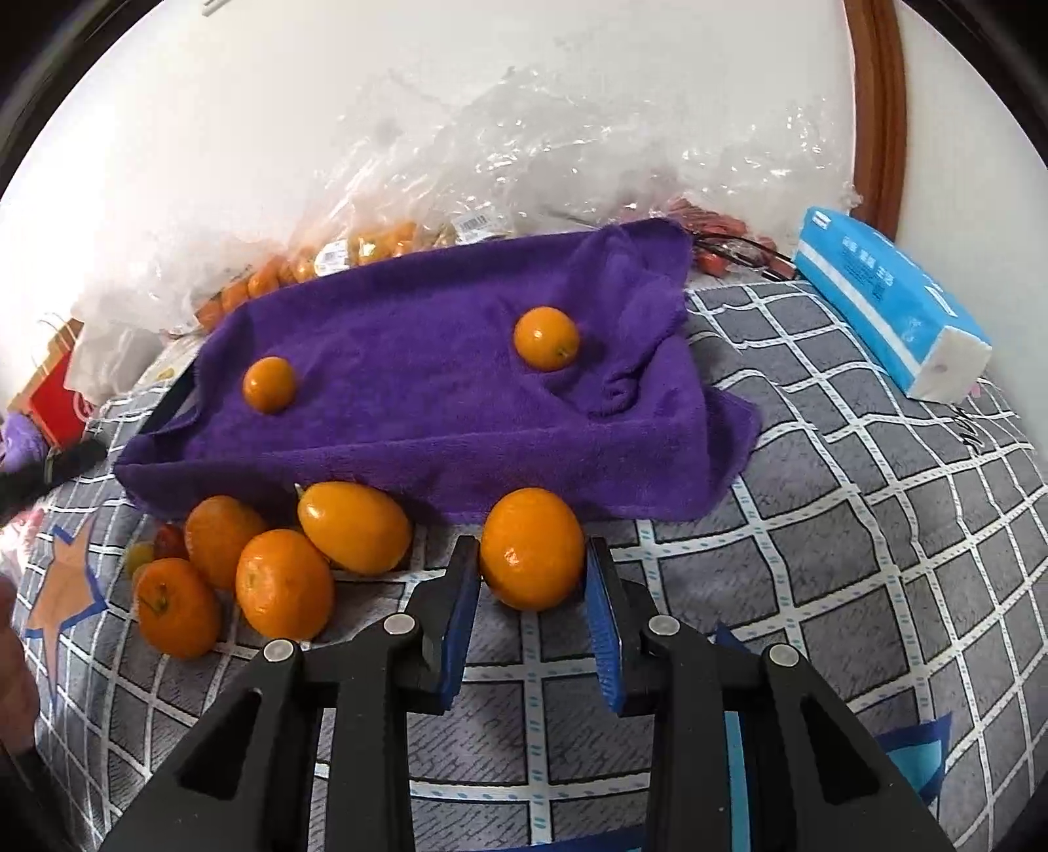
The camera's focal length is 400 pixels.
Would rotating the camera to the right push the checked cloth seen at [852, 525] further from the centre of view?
No.

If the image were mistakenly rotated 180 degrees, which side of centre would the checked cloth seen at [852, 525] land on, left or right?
Left.

